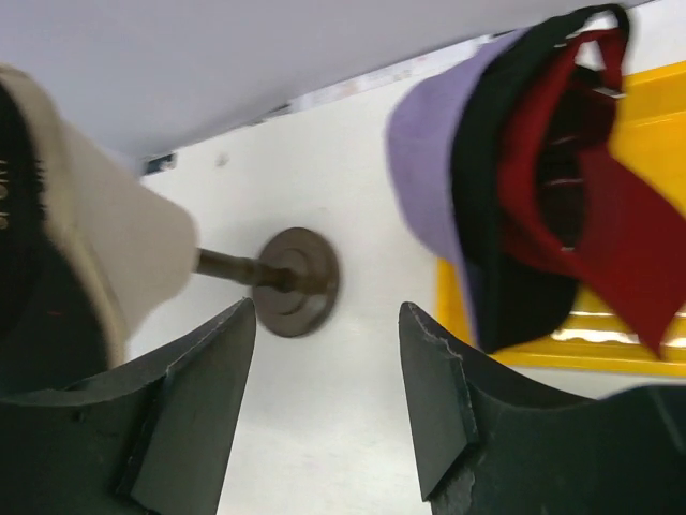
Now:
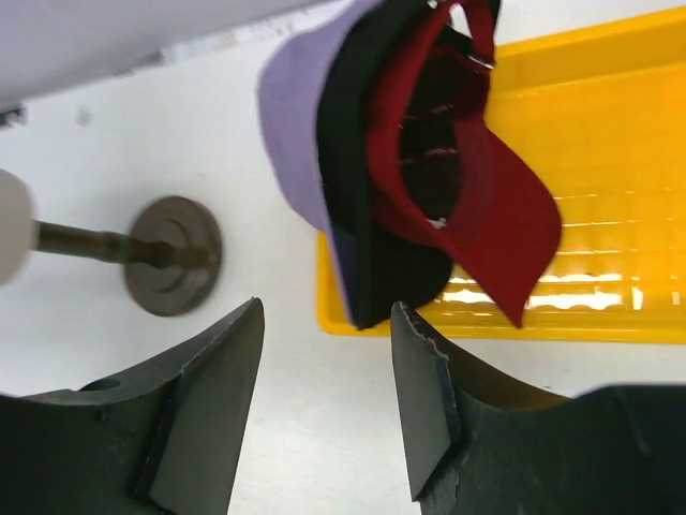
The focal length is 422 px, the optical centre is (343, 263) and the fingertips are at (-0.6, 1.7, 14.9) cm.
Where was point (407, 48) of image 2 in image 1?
[541, 85]
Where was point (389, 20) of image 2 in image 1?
[523, 60]
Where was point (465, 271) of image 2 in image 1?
[597, 300]
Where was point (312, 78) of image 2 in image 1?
[445, 117]
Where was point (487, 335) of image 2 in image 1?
[623, 368]
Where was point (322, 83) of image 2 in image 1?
[456, 120]
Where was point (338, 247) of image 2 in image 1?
[468, 272]
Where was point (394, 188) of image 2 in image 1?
[527, 216]
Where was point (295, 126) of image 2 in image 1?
[428, 160]
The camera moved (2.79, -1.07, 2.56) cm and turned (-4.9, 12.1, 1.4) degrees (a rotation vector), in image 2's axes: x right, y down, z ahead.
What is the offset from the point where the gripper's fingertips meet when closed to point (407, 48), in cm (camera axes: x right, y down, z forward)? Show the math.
In image 1: (541, 85)
Lens distortion: small
Corrected for the turn = (541, 85) rotated by (4.9, -12.1, -1.4) degrees = (442, 52)
Disparity in x = 442 - 407 = 35 px
Pixels from centre = 442 - 343 = 99 px
Depth = (focal length * move right - pixels from centre * move ahead) / disparity = (422 * 2.79 - 99 * 2.56) / 35 = (1177.38 - 253.44) / 35 = 923.94 / 35 = 26.4 cm
Right of the camera: about 4.1 cm
Down from the camera: about -13.6 cm
From the fingertips = (right, down, depth) - fingertips = (4.1, -13.6, 26.4) - (-0.6, 1.7, 14.9) = (4.7, -15.3, 11.5) cm
If I closed now, would that point be between the fingertips? no
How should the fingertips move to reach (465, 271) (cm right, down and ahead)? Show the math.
In image 1: (597, 300)
Lens distortion: small, but the parallax is too slight for a reliable depth
Depth by eye: about 29.3 cm
Right of the camera = (x - centre x) * depth / focal length = (465 - 343) * 29.3 / 422 = 8.5 cm
Down from the camera = (y - centre y) * depth / focal length = (271 - 263) * 29.3 / 422 = 0.6 cm
From the fingertips = (right, down, depth) - fingertips = (8.5, 0.6, 29.3) - (-0.6, 1.7, 14.9) = (9.1, -1.1, 14.4) cm
If I closed now, would that point be between the fingertips? no
